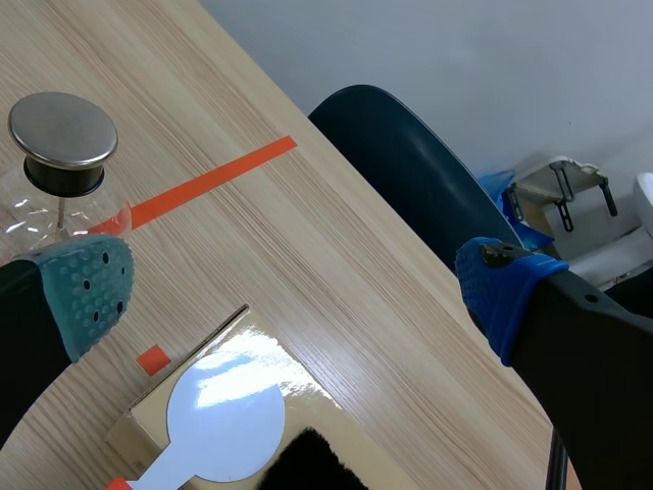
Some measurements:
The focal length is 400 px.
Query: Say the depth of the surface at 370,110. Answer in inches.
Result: 23.8 in
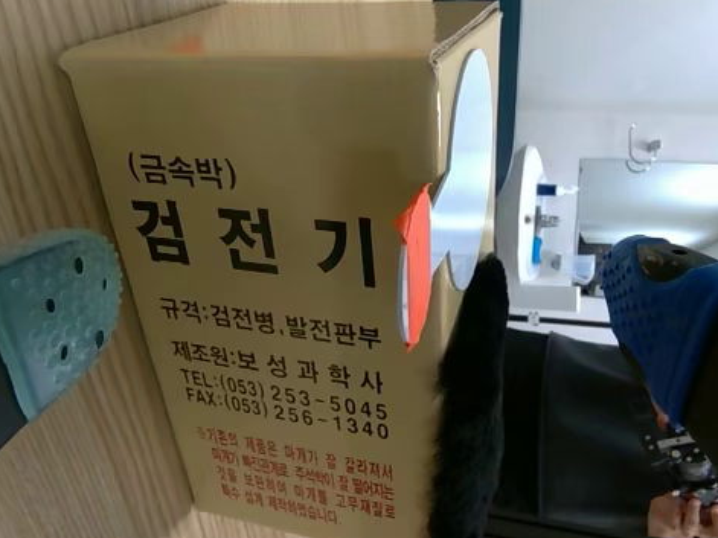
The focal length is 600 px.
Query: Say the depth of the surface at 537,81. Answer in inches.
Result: 88.1 in
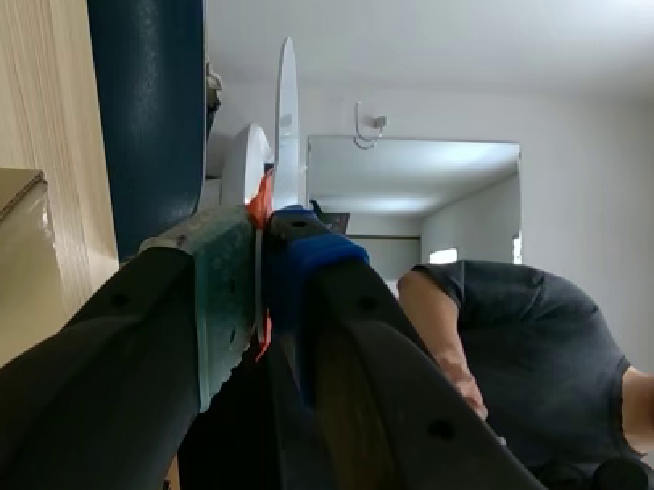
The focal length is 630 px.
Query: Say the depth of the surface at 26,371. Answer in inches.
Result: 2.9 in
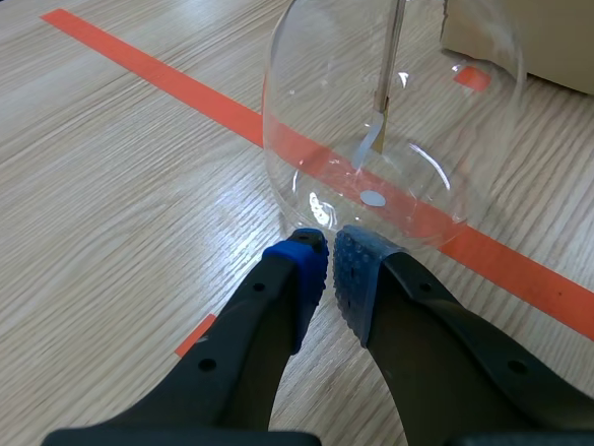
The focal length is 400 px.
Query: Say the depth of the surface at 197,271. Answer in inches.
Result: 6.8 in
